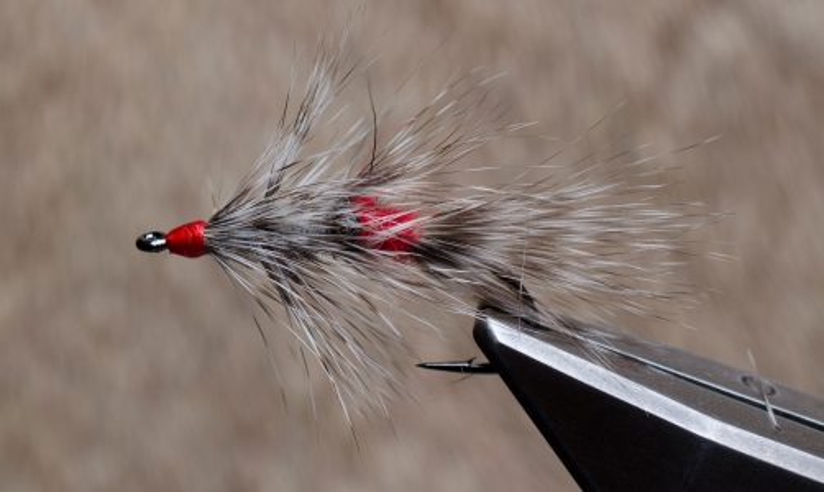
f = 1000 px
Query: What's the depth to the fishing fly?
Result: 72 mm
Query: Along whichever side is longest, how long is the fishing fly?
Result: 41 mm
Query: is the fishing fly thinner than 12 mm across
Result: No
